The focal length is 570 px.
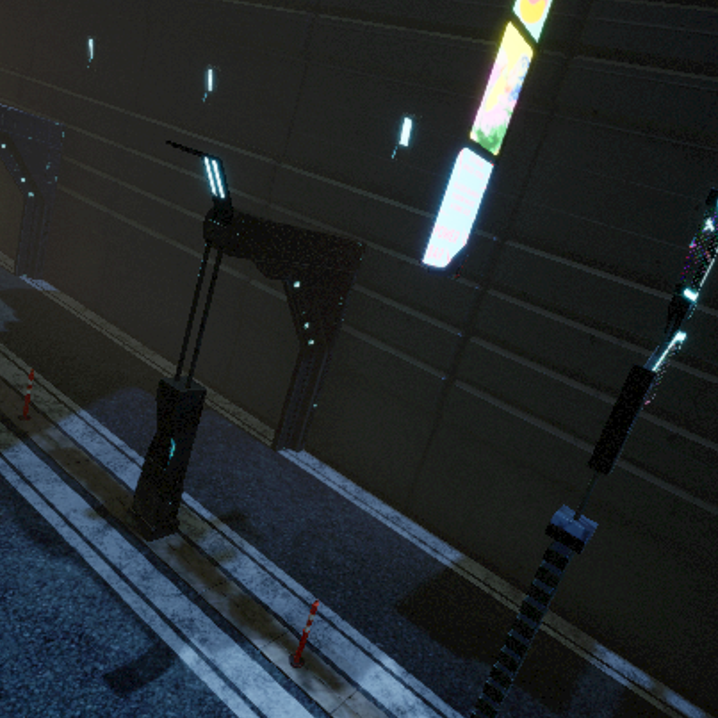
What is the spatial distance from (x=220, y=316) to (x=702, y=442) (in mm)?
11431

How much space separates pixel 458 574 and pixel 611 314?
5401mm

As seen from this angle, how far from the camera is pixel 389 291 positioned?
11829 mm

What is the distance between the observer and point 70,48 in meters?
18.7

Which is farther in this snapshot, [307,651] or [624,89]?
[624,89]

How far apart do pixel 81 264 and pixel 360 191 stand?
10982 mm

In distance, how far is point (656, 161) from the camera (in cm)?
893

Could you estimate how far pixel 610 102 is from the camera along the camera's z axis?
30.0ft

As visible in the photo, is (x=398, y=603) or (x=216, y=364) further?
(x=216, y=364)

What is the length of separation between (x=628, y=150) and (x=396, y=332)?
531cm

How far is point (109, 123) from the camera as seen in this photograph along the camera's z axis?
56.8 feet

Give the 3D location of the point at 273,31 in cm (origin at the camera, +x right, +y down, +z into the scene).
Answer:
(-187, -741, 1345)

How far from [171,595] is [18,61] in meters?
20.2

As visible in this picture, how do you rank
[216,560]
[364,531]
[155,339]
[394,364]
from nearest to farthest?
[216,560], [364,531], [394,364], [155,339]

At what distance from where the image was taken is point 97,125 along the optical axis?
1767 cm

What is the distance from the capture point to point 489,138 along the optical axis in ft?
31.4

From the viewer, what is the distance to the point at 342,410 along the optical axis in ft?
42.3

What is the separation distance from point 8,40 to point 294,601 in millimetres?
21909

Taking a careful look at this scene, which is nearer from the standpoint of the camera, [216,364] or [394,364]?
[394,364]

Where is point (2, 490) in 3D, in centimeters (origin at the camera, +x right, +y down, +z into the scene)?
(-534, 202, 908)

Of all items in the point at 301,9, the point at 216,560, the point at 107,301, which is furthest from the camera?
the point at 107,301

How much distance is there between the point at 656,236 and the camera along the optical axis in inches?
352

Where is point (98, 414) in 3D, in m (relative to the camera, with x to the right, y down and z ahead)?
(-5.29, 1.17, 12.22)
